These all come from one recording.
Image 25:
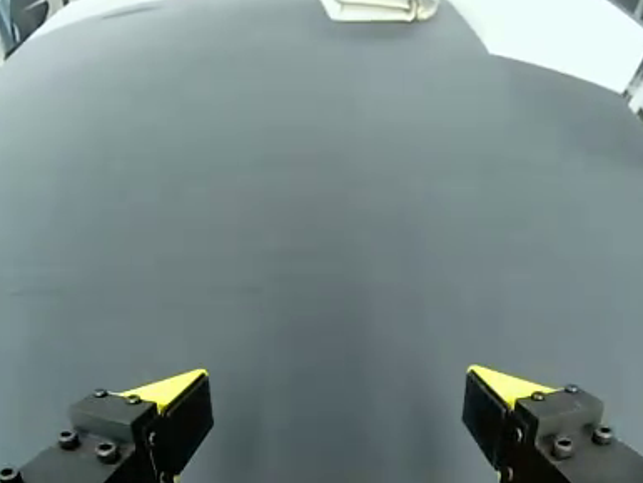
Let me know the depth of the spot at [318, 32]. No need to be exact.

~430 mm

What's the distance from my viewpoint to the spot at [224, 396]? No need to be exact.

~188 mm

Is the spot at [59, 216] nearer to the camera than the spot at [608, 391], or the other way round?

The spot at [608, 391]

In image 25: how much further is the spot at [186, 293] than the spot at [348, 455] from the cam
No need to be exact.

~50 mm

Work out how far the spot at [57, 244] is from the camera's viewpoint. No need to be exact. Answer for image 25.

~238 mm

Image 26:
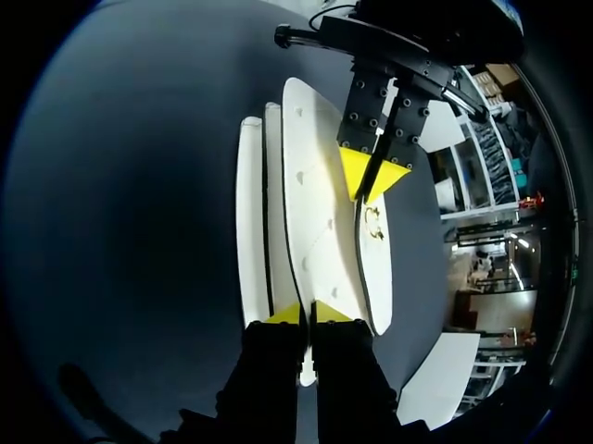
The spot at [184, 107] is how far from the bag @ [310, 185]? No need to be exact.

~130 mm

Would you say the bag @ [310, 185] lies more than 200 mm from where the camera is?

No

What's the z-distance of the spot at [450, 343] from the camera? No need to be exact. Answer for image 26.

~384 mm

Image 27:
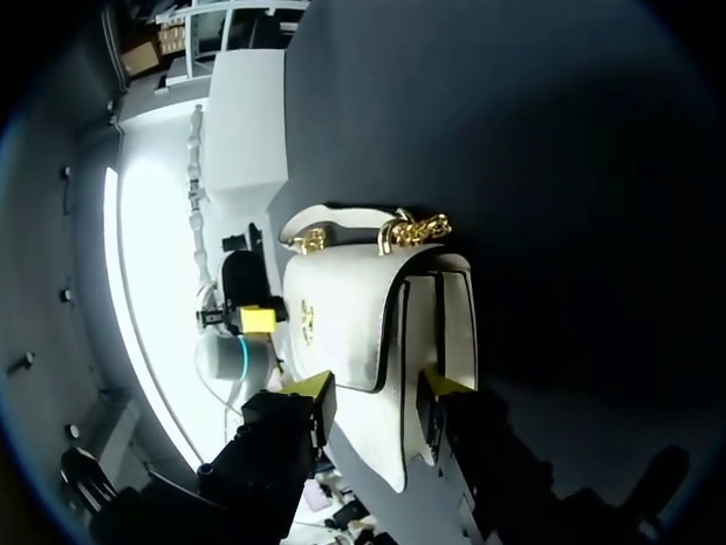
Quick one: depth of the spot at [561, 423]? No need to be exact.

~71 mm

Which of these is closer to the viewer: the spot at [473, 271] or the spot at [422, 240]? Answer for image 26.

The spot at [422, 240]

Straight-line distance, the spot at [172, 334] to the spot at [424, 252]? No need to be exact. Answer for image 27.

~2660 mm

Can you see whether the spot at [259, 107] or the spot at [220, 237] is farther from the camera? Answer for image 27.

The spot at [220, 237]

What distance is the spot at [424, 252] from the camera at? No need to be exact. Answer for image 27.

~105 mm

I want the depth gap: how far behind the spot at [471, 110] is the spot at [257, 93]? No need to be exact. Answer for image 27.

~245 mm

